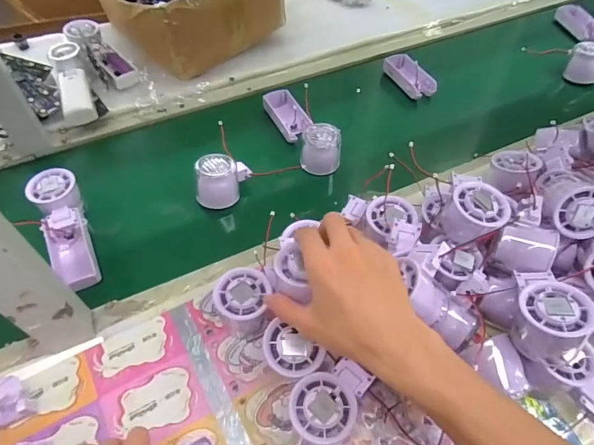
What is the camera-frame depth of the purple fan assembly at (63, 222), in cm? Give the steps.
Edges: (44, 170), (85, 288)
True size parallel to the image plane: about 15.7 cm
Size in pixels = sqrt((85 - 44)^2 + (288 - 170)^2) = 125 px
Focal length: about 410 px
Distance from the camera = focal length * true size / size in pixels = 410 * 15.7 / 125 = 51.5 cm
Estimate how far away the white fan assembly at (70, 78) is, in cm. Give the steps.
Edges: (63, 41), (85, 124)
True size parallel to the image plane: about 14.0 cm
Size in pixels = sqrt((85 - 63)^2 + (124 - 41)^2) = 86 px
Distance from the camera = focal length * true size / size in pixels = 410 * 14.0 / 86 = 66.7 cm
